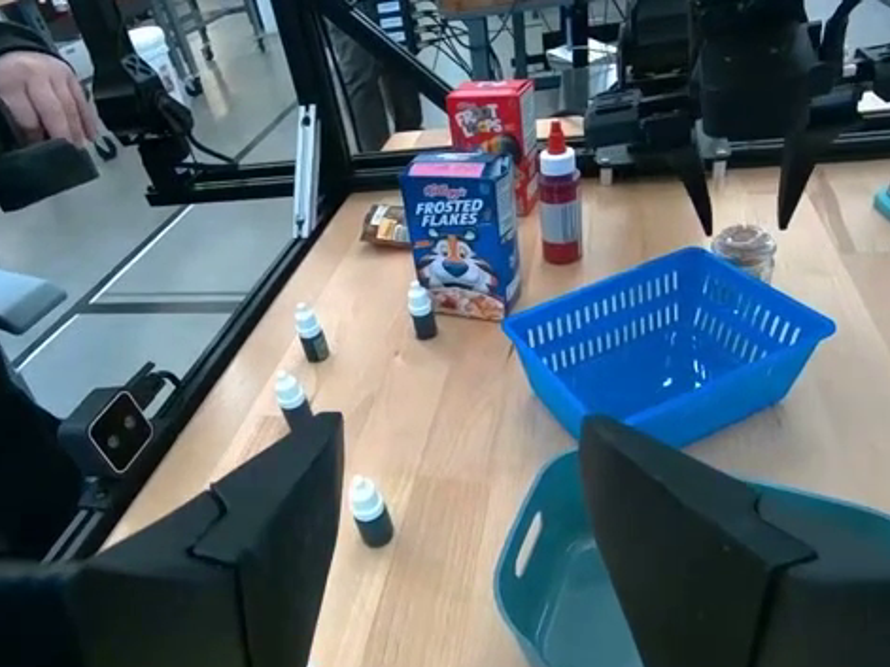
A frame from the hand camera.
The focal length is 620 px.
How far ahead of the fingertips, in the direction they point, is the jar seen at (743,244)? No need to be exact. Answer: 12 inches.
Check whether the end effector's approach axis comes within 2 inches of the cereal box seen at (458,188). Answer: Yes.
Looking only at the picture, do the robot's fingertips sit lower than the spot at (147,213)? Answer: Yes.
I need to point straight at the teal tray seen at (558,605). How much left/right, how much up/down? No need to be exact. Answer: 2 inches right and 7 inches down.
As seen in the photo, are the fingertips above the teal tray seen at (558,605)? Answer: Yes.
